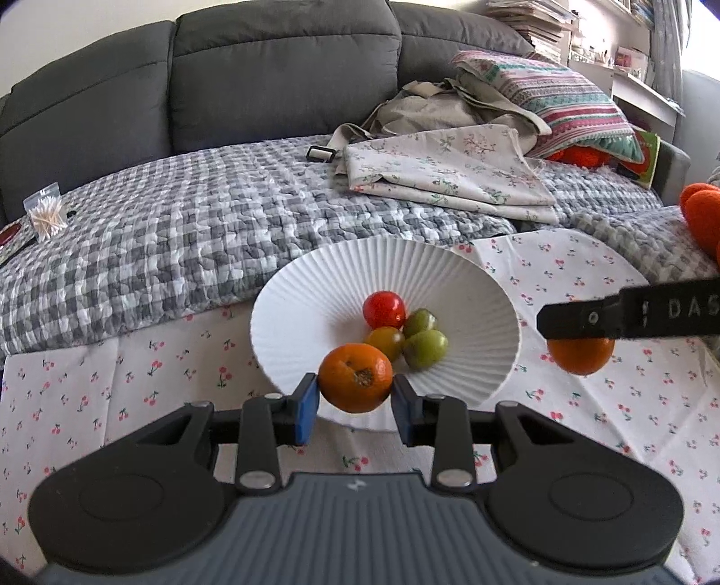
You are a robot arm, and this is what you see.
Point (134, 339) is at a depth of 0.285 meters.
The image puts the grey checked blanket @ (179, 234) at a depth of 0.321 meters.
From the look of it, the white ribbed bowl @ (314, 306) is 0.293 meters from the camera.
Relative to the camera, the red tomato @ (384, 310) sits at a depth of 0.269 meters.
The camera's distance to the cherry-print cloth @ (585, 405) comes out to 0.221 meters.
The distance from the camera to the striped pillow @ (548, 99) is 0.486 meters.
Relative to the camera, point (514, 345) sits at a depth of 0.226 meters.
